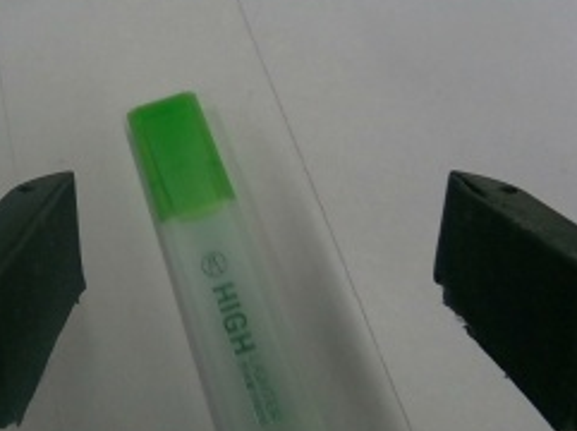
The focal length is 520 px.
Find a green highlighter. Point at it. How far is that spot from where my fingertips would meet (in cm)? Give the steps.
Where the fingertips would meet: at (253, 204), depth ≈ 11.2 cm
Green highlighter: at (271, 429), depth ≈ 12.7 cm
Forward = object depth - fingertip depth = 12.7 - 11.2 = 1.5 cm
Right of the fingertips ≈ 0.6 cm
Down from the fingertips ≈ 5.6 cm
Distance = √(forward² + right² + down²) = √(1.5² + 0.6² + 5.6²) = 5.8 cm
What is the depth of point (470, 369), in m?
0.14
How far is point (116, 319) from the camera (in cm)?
15.3
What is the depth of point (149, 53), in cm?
18.7
